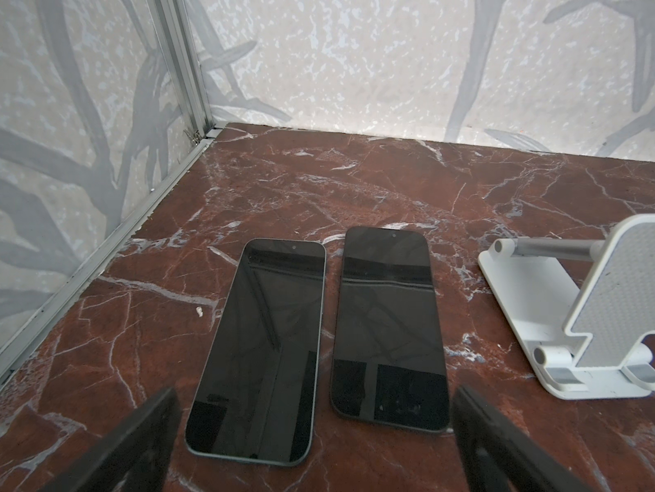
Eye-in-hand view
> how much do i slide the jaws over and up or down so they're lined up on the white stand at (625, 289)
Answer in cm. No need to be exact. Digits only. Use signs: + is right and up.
(16, 1)
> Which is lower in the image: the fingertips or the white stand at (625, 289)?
the fingertips
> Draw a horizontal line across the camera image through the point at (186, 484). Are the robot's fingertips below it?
no
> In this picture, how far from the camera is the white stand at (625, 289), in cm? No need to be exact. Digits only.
14
